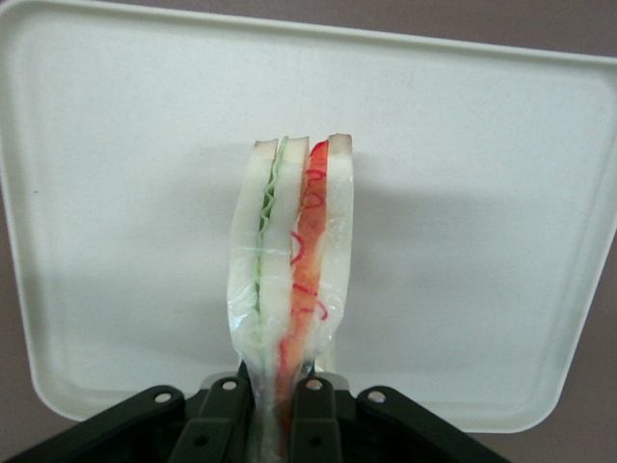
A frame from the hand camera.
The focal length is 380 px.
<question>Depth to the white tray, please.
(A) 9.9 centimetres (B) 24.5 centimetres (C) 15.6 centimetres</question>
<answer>B</answer>
